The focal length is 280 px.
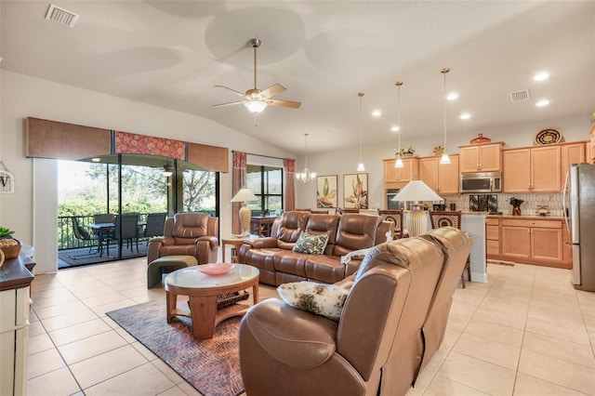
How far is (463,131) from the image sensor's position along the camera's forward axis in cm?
628

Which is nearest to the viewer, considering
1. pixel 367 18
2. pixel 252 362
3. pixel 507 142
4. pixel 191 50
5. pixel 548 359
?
pixel 252 362

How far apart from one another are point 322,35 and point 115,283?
4.43 metres

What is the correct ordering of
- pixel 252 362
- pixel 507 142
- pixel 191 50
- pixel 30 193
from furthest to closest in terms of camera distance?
pixel 507 142, pixel 30 193, pixel 191 50, pixel 252 362

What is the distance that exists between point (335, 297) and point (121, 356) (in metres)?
1.92

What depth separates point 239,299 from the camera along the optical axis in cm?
320

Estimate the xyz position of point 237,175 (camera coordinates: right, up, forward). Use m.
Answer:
(-1.60, 0.61, 7.44)

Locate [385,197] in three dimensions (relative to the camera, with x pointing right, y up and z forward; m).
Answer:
(2.26, 0.01, 7.19)

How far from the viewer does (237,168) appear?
7441 mm

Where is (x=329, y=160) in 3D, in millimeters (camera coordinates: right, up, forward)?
(1007, 1182, 8781)

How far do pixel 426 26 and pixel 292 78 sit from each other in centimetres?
207

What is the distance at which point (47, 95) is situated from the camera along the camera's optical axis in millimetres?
4629

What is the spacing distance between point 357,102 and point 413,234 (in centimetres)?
317

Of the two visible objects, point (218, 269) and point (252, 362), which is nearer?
point (252, 362)

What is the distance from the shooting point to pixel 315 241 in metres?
3.91

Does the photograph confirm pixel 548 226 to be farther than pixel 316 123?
No

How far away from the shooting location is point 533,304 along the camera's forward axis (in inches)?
129

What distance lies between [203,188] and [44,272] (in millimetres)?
3352

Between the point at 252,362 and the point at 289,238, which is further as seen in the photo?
the point at 289,238

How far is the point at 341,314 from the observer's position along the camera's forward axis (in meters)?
1.34

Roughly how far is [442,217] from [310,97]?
3.12m

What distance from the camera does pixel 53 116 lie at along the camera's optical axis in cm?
468

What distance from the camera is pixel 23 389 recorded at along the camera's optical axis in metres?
1.27
